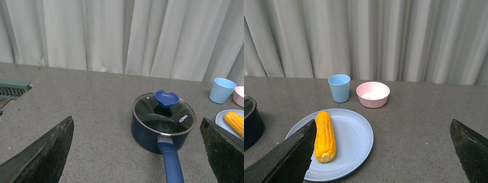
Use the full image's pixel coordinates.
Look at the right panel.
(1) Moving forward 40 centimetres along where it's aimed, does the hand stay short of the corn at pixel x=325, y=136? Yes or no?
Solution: no
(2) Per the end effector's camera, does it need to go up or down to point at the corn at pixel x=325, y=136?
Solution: down
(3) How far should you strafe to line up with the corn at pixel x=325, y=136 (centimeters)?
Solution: left: 10.9 centimetres
